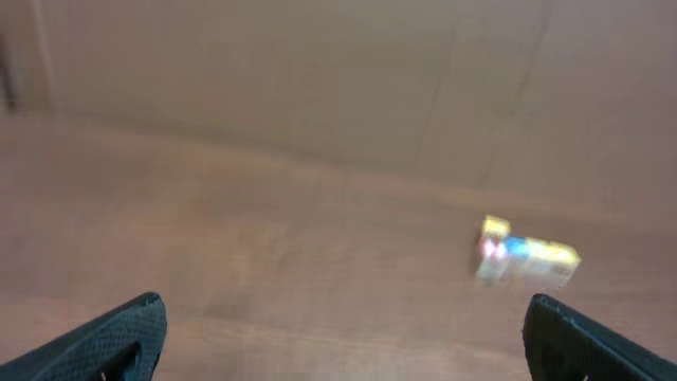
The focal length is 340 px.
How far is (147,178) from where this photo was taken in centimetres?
47.5

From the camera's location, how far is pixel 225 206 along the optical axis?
17.61 inches

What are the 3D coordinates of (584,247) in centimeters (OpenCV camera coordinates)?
(37.1, 8.4, 51.7)

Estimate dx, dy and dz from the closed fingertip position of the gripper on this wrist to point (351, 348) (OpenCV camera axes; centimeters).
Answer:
(1.0, 10.0, 19.7)

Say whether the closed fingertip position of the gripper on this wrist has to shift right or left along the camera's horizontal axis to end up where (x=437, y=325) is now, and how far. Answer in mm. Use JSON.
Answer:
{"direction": "right", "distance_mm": 95}

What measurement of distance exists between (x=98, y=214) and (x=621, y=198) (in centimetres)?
88.7

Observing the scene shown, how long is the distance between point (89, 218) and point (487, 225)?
0.483 metres

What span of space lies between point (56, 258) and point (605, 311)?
22.98 inches

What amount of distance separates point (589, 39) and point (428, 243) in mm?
424

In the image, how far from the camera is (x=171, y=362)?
25.4cm

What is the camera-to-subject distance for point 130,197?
42.9 cm

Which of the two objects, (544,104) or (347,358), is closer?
(347,358)

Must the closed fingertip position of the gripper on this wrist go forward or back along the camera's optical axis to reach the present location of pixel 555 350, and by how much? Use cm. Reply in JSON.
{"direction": "back", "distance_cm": 2.1}

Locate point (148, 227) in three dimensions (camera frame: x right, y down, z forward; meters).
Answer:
(-0.216, 0.040, 0.384)

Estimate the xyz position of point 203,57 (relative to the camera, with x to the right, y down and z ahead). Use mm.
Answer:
(-222, -217, 554)

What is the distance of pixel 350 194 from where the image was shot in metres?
0.536

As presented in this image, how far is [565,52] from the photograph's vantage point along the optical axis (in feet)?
1.792

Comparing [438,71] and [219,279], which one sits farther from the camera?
[438,71]

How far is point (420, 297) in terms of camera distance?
0.361m

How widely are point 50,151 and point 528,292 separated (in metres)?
0.671

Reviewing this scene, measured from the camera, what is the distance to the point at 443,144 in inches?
24.32

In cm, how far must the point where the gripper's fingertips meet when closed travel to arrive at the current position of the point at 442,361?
24.7

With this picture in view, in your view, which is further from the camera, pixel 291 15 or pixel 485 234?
pixel 291 15

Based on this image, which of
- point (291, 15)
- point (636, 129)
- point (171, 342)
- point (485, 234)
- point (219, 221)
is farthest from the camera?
point (636, 129)

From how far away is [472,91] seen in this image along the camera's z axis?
1.882 ft

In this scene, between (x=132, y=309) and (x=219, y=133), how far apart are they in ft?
1.897

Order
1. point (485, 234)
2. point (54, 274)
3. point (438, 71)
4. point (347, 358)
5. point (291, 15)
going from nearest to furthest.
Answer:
1. point (347, 358)
2. point (54, 274)
3. point (485, 234)
4. point (291, 15)
5. point (438, 71)
